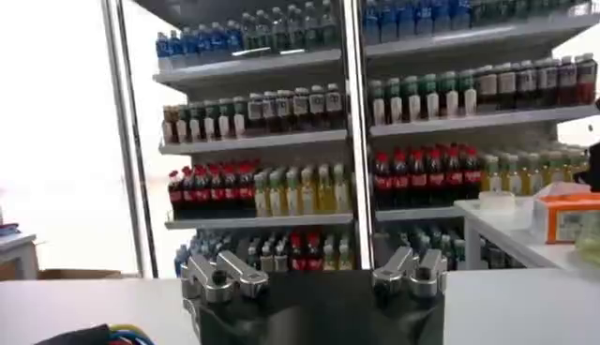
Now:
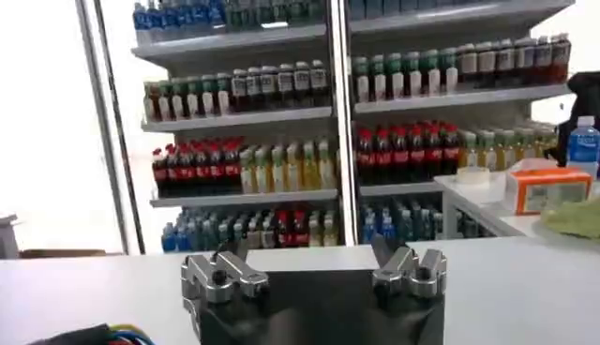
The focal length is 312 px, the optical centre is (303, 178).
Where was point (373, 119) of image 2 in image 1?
[389, 142]
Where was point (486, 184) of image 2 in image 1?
[511, 209]
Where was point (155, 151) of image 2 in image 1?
[171, 173]
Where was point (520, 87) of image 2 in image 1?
[544, 109]
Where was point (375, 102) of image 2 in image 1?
[391, 125]
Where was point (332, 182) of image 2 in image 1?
[347, 206]
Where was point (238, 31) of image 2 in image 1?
[255, 57]
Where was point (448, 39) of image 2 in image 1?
[466, 61]
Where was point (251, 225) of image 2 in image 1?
[265, 249]
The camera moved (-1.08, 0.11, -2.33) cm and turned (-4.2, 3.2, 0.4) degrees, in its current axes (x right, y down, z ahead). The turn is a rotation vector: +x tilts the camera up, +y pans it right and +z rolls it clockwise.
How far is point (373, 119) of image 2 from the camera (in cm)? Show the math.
Match in image 1: (389, 142)
Lens distortion: small
Without the rotation = (389, 142) rotated by (4.2, -3.2, -0.4) degrees = (371, 119)
Parallax in x = 371 − 373 = -2 px, too small to triangulate
Depth ≈ 156.5 cm
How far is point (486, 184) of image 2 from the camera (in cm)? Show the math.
Match in image 1: (511, 209)
Lens distortion: small
Without the rotation = (511, 209) rotated by (4.2, -3.2, -0.4) degrees = (486, 184)
Parallax in x = 486 − 486 = 0 px, too small to triangulate
Depth ≈ 99.8 cm
